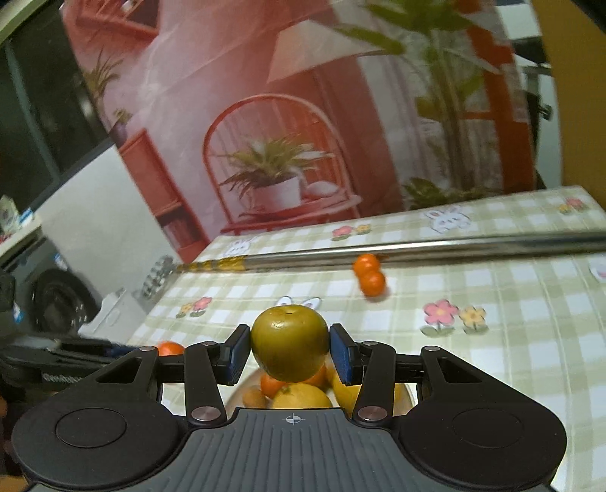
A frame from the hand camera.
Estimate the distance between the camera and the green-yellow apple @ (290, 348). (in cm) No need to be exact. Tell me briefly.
About 13 cm.
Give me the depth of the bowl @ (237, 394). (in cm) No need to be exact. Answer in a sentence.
The bowl @ (237, 394) sits about 29 cm away.
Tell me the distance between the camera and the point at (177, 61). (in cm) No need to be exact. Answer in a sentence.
It's about 60 cm away.
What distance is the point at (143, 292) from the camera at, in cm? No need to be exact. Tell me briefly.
About 75 cm.
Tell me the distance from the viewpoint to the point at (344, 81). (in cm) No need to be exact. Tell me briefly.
Close to 55 cm.
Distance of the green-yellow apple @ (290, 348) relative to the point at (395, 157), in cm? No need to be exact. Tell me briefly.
Somewhere around 65 cm.
